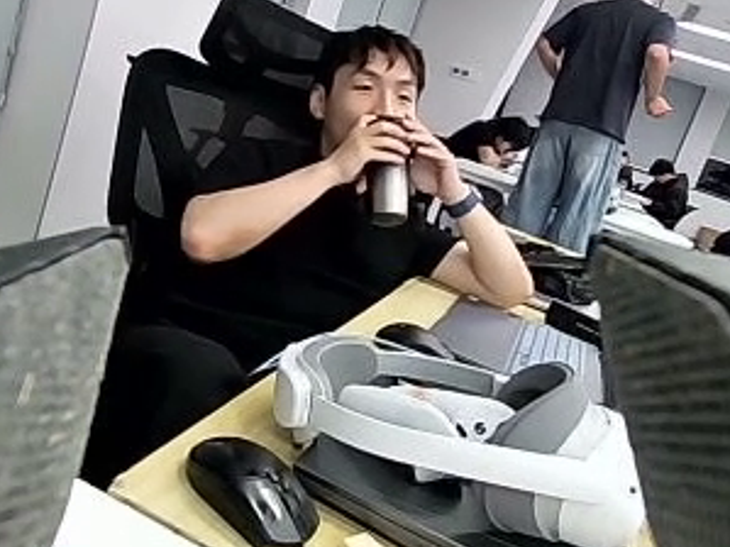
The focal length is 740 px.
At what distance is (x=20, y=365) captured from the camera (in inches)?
2.87

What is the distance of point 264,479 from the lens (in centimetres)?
51.2

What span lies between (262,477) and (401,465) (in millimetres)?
130

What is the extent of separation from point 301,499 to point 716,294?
1.561ft

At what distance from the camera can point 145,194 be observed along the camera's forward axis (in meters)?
1.188

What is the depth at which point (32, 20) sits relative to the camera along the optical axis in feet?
4.368

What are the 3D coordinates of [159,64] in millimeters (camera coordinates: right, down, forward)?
(-340, -347, 1204)

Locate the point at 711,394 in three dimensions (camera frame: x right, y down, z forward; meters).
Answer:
(0.033, 0.011, 0.071)

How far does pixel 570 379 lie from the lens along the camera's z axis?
0.584m

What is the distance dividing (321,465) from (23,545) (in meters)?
0.505

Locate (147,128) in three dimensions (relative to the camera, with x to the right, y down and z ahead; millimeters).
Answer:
(-354, -238, 1187)

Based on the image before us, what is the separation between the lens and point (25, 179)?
140.5cm

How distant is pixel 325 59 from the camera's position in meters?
1.256

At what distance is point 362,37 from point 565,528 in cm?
90.8

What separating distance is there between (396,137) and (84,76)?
2.043ft

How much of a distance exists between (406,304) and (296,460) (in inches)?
22.60

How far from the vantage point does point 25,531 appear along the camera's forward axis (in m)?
0.076

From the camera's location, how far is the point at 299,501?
513 millimetres

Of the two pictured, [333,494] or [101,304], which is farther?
[333,494]

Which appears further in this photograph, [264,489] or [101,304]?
[264,489]
